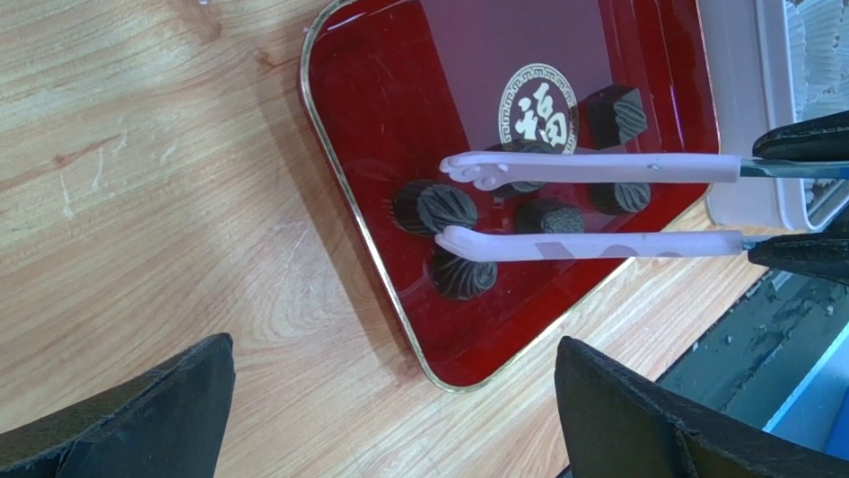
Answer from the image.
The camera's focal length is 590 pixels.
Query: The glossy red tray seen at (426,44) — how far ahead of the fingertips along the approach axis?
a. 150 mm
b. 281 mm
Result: a
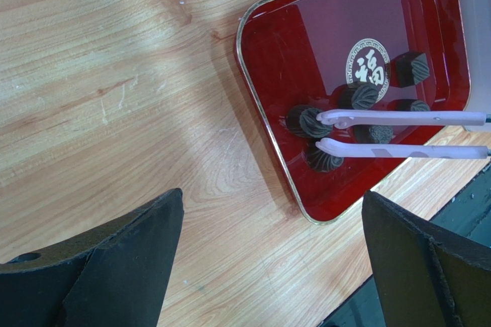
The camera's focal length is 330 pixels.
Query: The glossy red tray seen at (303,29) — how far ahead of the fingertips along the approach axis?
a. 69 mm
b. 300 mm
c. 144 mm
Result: c
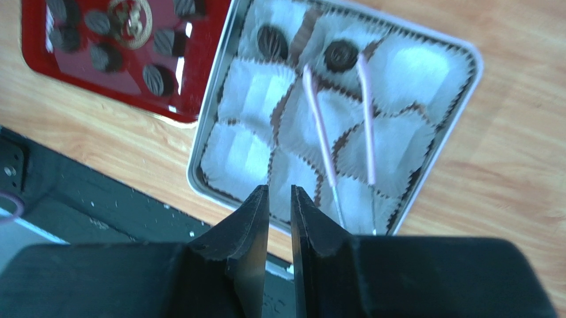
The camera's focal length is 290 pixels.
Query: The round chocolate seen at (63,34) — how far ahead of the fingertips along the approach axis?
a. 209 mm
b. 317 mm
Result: a
